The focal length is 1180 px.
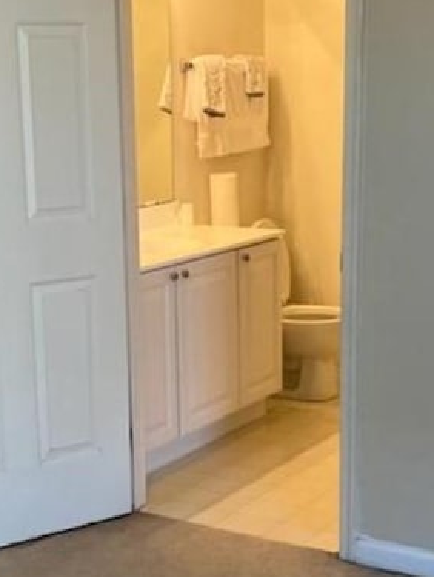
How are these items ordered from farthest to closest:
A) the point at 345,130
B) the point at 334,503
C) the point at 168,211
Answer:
the point at 168,211 > the point at 334,503 > the point at 345,130

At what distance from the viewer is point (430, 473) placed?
11.2ft

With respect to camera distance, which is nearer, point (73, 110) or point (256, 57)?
point (73, 110)

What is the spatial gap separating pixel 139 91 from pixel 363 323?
188 cm

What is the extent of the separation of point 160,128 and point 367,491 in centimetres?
210

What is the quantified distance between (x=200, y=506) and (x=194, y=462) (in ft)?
1.62

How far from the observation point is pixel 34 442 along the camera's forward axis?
147 inches

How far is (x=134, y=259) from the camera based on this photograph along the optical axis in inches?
153

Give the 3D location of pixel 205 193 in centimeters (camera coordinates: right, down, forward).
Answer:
(-5, -43, 538)

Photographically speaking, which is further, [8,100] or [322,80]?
[322,80]

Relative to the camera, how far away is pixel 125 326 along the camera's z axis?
390cm

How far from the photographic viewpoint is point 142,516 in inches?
157

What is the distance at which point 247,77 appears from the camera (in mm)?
5424

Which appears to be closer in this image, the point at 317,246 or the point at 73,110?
the point at 73,110

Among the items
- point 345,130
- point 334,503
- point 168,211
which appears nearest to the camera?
point 345,130

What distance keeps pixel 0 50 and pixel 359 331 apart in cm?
134

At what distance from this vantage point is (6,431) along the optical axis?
12.0ft

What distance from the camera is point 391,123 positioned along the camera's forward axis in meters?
3.30

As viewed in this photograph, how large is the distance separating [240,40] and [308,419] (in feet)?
5.92

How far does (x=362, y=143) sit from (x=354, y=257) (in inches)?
12.9

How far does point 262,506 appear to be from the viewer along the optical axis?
4078mm

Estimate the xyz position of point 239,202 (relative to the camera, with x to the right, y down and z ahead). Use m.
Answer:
(0.11, -0.41, 5.64)

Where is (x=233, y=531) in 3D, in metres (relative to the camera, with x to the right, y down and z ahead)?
(0.05, 0.80, 3.86)
